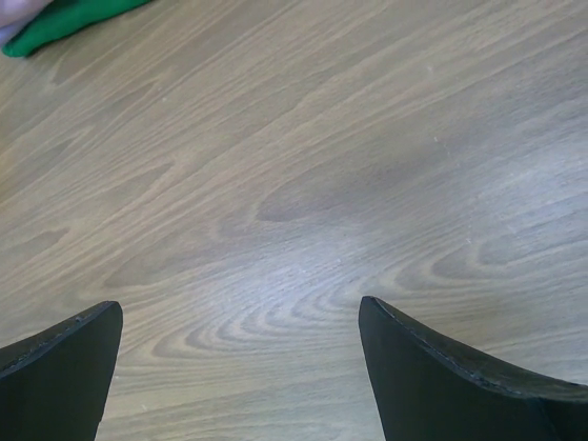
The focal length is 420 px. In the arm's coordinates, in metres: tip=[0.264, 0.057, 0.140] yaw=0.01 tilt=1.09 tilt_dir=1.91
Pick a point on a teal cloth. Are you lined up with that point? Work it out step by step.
Teal cloth: at (63, 18)
Spot straight below the gripper: (348, 307)
Error right in the picture ≈ -0.225 m
Error up in the picture ≈ 0.246 m
Picture right, in the arm's axes = (cos(yaw), sin(yaw)) = (cos(0.01), sin(0.01)) = (1.000, 0.010)
Picture up, in the arm's axes = (-sin(yaw), cos(yaw)) = (-0.010, 1.000)
Move = error right * picture right + error up * picture up = -0.225 * (1.000, 0.010) + 0.246 * (-0.010, 1.000) = (-0.227, 0.244) m
Goal = tip + move = (0.264, 0.057) + (-0.227, 0.244) = (0.037, 0.301) m
Length of the move = sqrt((-0.227)^2 + 0.244^2) = 0.333 m
Lined up (within 0.02 m)? 0.333 >= 0.02, so no
